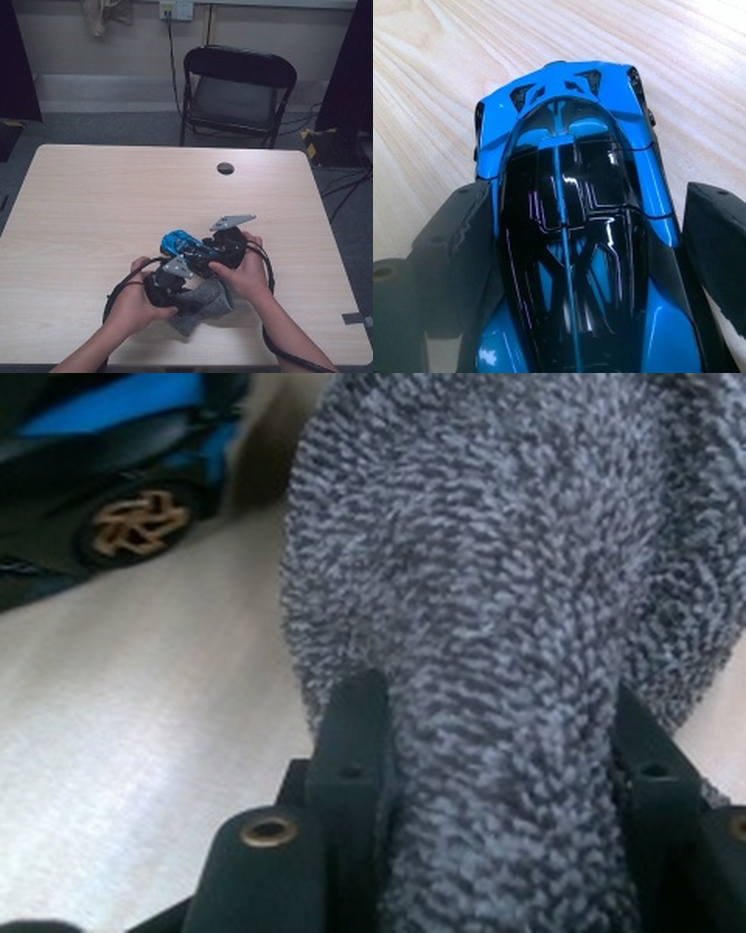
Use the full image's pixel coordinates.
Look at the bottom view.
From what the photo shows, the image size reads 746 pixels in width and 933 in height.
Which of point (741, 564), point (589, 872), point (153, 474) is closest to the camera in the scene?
point (589, 872)

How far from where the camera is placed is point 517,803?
2.53 inches

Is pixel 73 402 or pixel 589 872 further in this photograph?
pixel 73 402

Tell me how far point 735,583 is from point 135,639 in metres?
0.099

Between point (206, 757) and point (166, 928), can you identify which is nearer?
point (166, 928)

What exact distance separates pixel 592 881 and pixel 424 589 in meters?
0.037

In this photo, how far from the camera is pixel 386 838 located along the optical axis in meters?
0.069

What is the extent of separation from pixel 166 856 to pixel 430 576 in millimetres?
65

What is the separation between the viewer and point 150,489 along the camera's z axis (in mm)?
119

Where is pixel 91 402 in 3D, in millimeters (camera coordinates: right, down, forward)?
(-43, -39, 108)

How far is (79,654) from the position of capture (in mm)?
121

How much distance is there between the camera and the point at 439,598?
0.255 feet

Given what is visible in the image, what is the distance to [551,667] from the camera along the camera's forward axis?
0.072 metres

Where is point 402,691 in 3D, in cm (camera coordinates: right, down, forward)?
(0.4, 0.5, 7.8)

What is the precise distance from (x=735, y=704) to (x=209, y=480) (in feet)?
0.385

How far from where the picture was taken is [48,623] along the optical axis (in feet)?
0.403

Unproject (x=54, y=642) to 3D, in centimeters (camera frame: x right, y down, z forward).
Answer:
(-5.6, -0.2, 12.1)

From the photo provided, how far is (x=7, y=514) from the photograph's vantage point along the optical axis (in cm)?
10.6

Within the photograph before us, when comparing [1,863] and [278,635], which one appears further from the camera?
[278,635]

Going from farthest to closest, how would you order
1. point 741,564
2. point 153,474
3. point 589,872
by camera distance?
point 153,474
point 741,564
point 589,872

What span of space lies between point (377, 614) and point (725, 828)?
0.047m

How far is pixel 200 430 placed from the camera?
0.119m

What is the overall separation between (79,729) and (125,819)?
1.8cm
